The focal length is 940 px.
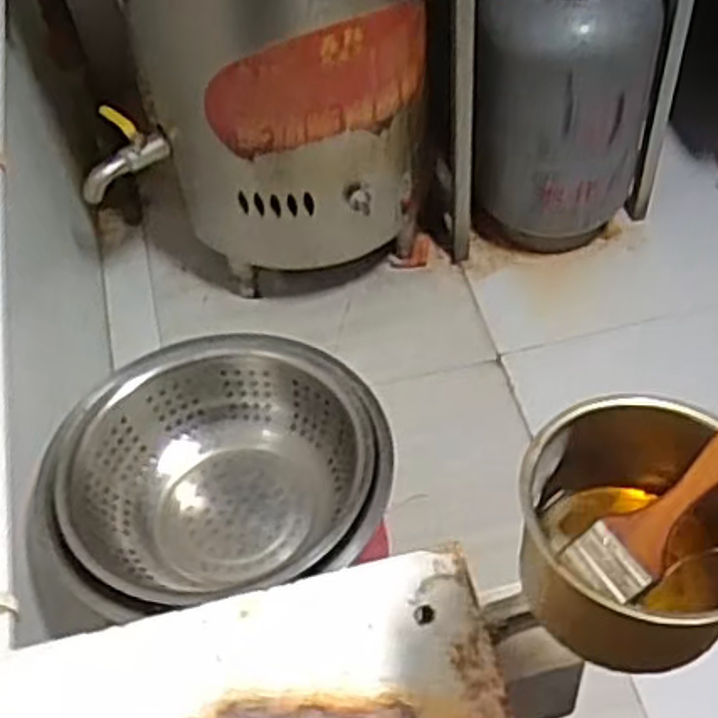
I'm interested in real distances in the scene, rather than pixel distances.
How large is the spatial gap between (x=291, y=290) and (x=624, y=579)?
1.473m

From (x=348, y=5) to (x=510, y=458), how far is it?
780 mm

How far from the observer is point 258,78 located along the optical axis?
1.445 metres

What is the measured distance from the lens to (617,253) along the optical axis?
74.07 inches

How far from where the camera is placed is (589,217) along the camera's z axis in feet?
6.010

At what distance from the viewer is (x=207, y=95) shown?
4.849 ft

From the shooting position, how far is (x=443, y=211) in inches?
75.78

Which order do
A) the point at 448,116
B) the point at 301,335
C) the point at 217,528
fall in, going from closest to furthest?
the point at 217,528, the point at 448,116, the point at 301,335

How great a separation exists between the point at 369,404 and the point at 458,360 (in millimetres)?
752

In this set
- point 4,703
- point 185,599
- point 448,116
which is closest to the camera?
point 4,703

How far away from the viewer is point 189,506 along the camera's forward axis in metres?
1.086

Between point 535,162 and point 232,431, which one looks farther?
point 535,162

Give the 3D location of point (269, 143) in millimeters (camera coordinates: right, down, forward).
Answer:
(-135, -334, 1529)

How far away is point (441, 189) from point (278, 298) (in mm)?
389

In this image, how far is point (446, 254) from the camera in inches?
76.07

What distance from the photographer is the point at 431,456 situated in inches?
64.41

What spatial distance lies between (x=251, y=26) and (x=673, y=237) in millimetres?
951

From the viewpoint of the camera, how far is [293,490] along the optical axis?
3.523ft

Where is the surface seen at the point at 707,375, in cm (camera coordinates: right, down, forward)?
(71.5, 3.7, 187.0)

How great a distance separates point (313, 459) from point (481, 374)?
71.4 cm

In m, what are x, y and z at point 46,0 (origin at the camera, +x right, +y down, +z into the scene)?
(-0.504, -0.579, 1.641)

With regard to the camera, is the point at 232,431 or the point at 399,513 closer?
the point at 232,431

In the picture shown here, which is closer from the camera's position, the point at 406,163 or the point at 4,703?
the point at 4,703
